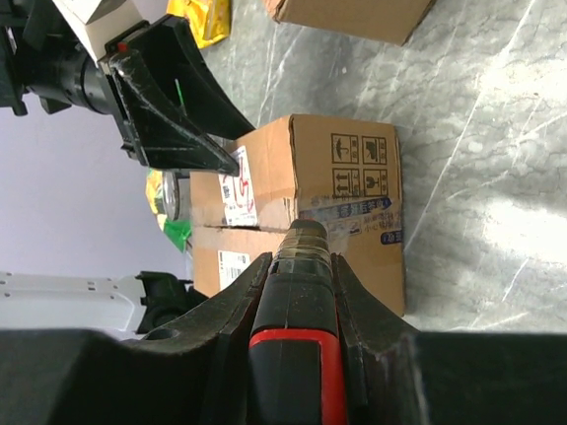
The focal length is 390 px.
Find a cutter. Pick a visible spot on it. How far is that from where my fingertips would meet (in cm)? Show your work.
Where the fingertips would meet: at (301, 264), depth ≈ 14.9 cm
Cutter: at (298, 317), depth ≈ 8.4 cm
Forward = object depth - fingertip depth = 8.4 - 14.9 = -6.5 cm
Right of the fingertips ≈ 0.2 cm
Down from the fingertips ≈ 0.4 cm
Total distance = √(forward² + right² + down²) = √((-6.5)² + 0.2² + 0.4²) = 6.5 cm
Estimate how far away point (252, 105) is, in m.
0.51
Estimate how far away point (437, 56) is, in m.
0.25
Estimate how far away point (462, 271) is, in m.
0.25
